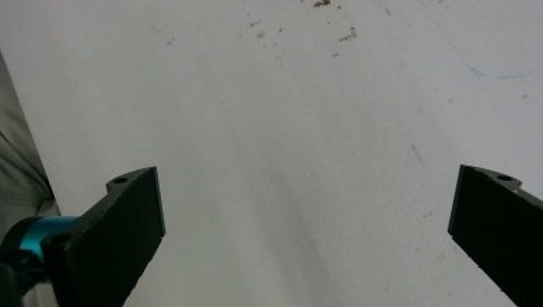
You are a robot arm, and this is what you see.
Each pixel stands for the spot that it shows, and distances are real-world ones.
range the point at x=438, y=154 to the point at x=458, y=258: 6.7 cm
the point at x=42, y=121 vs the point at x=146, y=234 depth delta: 13.6 cm
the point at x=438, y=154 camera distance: 20.3 cm
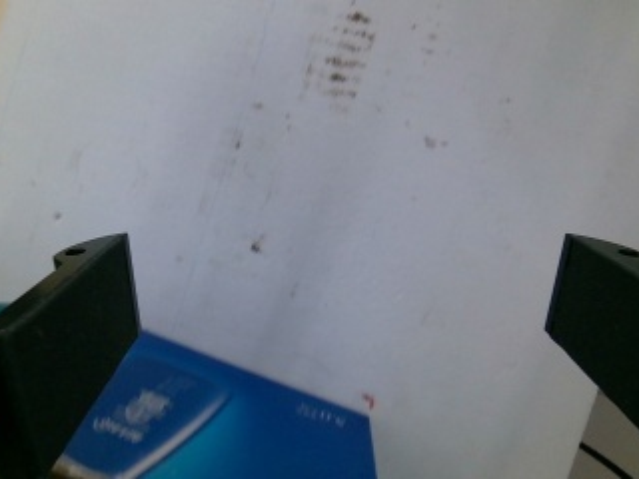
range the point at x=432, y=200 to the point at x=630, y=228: 13.5 cm
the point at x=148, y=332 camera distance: 31.6 cm
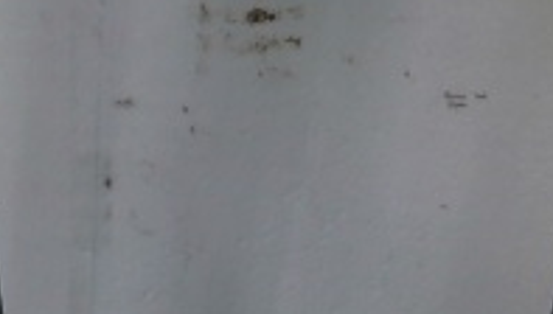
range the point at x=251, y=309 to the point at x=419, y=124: 9.8 cm
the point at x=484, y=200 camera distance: 24.5 cm
